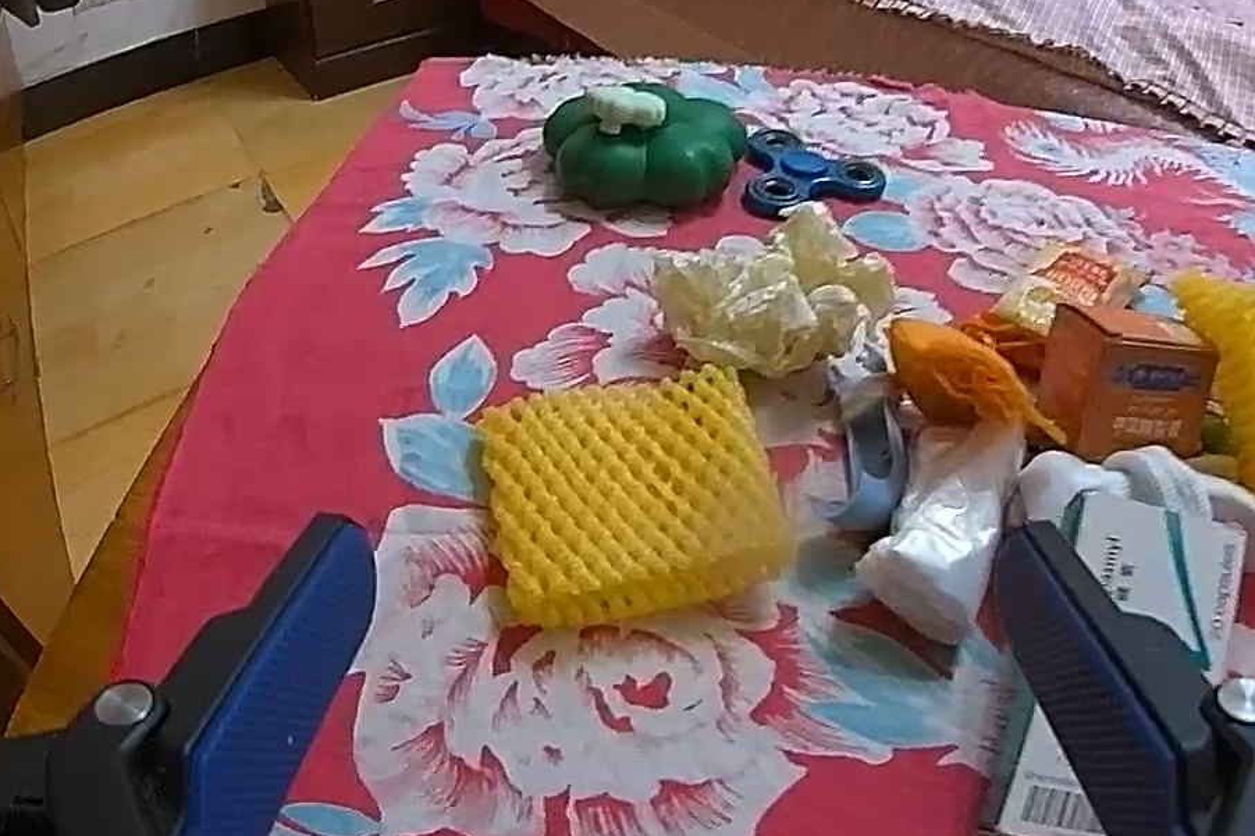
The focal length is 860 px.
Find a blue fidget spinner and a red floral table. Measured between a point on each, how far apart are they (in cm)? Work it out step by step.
Blue fidget spinner: pixel (813, 175), depth ≈ 39.7 cm
Red floral table: pixel (643, 778), depth ≈ 18.3 cm
Gap across the image ≈ 18.5 cm
Depth gap = 39.7 - 18.3 = 21.4 cm
Straight-line distance = √(gap across the image² + depth gap²) = √(18.5² + 21.4²) = 28.3 cm
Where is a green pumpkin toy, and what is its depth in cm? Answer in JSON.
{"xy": [643, 145], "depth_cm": 37.3}
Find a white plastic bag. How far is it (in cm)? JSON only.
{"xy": [944, 518], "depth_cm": 21.9}
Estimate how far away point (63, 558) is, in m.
0.72
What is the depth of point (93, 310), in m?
1.10
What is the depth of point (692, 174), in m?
0.37
